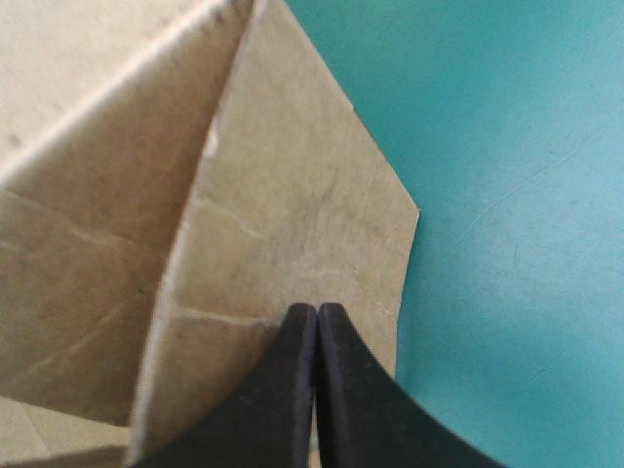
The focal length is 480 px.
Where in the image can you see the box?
(293, 224)

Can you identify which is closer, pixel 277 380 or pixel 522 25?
pixel 277 380

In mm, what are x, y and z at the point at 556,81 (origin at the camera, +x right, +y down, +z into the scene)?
(128, -68, 253)

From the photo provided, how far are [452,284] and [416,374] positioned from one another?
5.0cm

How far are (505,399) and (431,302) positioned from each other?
0.182 feet

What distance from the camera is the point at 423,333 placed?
0.826ft

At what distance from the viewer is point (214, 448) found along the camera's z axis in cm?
6.2

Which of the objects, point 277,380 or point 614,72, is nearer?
point 277,380

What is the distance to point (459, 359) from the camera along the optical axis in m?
0.242

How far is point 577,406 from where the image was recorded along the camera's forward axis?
21.8 cm

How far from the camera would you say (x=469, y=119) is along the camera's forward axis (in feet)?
0.874

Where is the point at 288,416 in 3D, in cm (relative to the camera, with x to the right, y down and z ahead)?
(-0.3, 3.0, 7.2)

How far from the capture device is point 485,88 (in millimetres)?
267

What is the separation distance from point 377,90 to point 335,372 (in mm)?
233

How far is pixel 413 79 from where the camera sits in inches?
11.21

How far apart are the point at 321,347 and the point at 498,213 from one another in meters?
0.181

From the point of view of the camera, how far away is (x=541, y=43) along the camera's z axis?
260 millimetres
